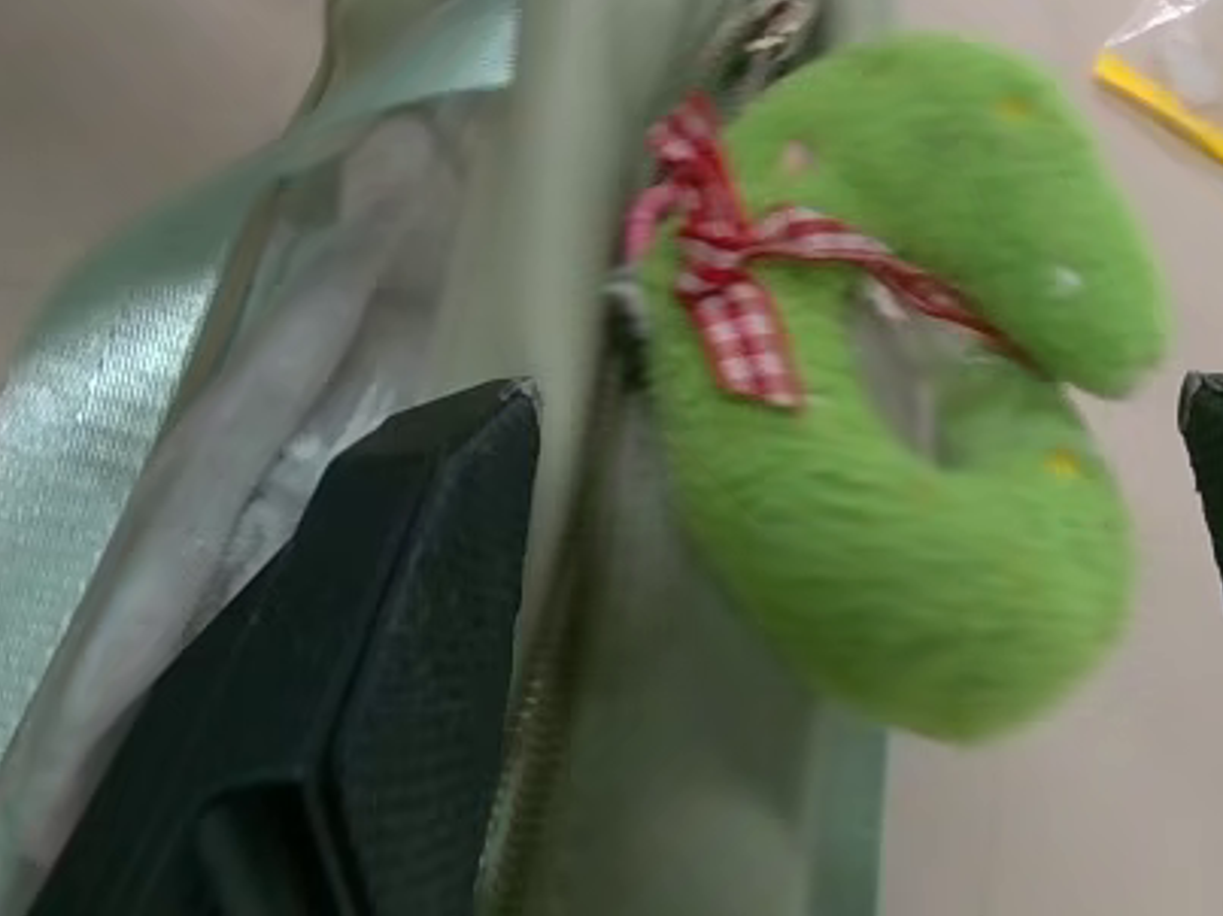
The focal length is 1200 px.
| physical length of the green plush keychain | 7 cm. |
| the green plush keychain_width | 5 cm. |
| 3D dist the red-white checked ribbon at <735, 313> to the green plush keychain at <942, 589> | 3 cm. |
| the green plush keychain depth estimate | 10 cm. |
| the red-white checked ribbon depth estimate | 11 cm. |
